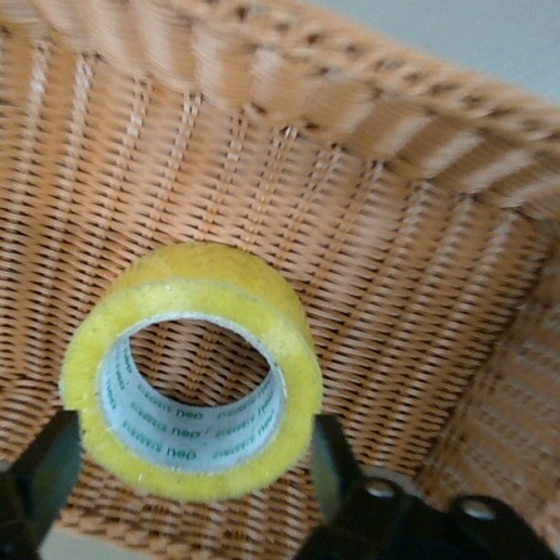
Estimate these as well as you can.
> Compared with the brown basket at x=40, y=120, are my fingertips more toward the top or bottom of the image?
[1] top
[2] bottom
2
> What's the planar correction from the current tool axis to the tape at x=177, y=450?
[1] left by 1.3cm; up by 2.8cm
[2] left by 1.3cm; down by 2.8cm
2
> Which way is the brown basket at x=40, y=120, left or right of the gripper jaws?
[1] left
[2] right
1
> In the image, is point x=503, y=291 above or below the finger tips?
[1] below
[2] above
2
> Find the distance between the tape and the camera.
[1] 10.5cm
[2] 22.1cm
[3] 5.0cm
2
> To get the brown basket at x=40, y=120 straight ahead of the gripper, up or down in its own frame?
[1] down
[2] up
2
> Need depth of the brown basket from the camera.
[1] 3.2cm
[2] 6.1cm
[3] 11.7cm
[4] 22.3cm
4
